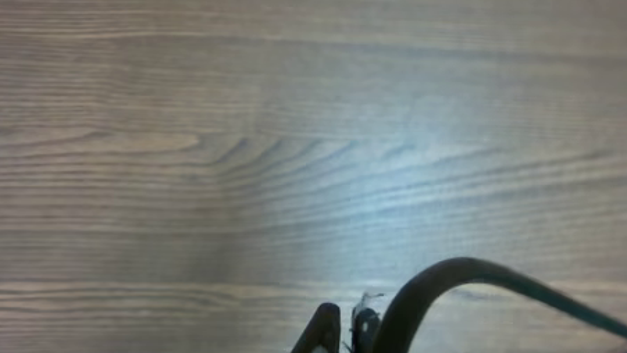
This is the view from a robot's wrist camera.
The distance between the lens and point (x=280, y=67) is 40.0 centimeters.
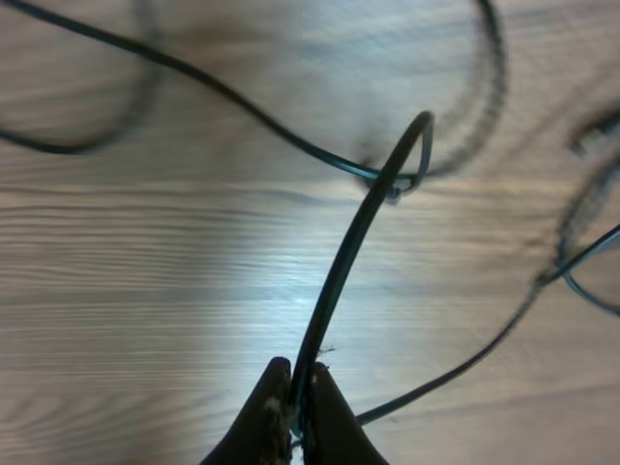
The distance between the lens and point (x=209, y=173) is 23.9 centimeters.
